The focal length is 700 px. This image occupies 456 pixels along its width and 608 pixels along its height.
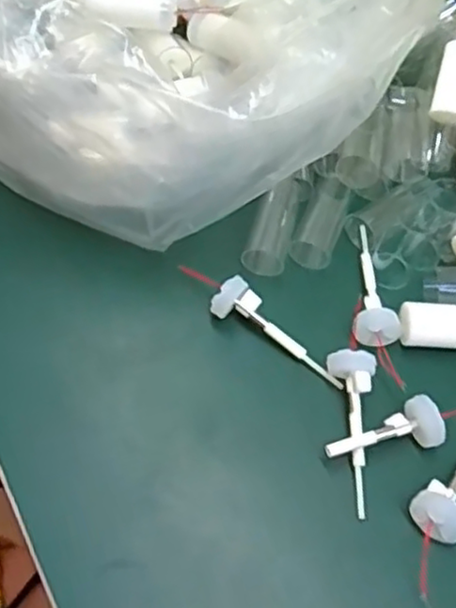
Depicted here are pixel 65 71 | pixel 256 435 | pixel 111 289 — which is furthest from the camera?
pixel 111 289

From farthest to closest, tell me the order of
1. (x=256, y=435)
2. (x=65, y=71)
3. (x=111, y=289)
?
(x=111, y=289)
(x=256, y=435)
(x=65, y=71)

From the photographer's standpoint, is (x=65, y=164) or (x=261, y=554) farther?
(x=65, y=164)

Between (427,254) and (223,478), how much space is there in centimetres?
15.2

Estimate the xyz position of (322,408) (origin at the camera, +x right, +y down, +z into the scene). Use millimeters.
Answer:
(41, 45, 310)

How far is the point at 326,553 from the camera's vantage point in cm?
28.3

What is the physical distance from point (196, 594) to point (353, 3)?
0.843 ft

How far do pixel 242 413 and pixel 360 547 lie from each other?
7.1 centimetres

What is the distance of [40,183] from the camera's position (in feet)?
1.10

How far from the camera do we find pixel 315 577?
278 mm

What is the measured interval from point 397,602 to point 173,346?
5.52 inches

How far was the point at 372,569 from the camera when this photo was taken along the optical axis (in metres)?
0.28

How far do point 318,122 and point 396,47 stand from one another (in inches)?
1.94

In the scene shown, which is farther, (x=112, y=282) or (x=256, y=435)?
(x=112, y=282)

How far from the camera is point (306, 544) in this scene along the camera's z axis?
28.4 cm

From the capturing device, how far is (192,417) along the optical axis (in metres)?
0.31

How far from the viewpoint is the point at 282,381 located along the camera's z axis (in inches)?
12.46

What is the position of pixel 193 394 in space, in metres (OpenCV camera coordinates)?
(-0.016, 0.040, 0.316)

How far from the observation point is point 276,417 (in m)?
0.31

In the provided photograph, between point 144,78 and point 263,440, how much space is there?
15.9 centimetres

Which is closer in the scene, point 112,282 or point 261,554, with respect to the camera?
point 261,554

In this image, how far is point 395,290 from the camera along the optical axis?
0.34 metres

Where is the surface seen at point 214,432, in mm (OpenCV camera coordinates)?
(-6, 54, 305)
